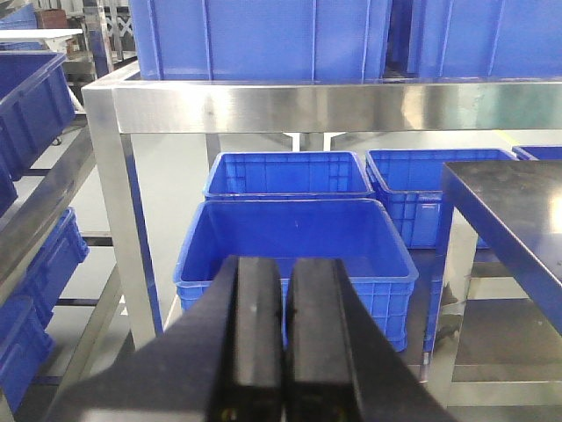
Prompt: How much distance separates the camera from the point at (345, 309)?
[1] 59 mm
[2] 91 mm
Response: 2

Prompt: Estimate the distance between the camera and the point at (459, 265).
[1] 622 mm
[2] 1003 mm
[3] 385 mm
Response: 1

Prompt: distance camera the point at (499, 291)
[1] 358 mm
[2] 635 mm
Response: 2

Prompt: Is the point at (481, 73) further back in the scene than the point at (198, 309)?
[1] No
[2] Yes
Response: 2

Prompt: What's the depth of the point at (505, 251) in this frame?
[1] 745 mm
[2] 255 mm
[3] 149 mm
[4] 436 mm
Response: 4

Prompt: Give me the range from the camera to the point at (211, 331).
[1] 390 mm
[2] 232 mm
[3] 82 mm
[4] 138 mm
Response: 3

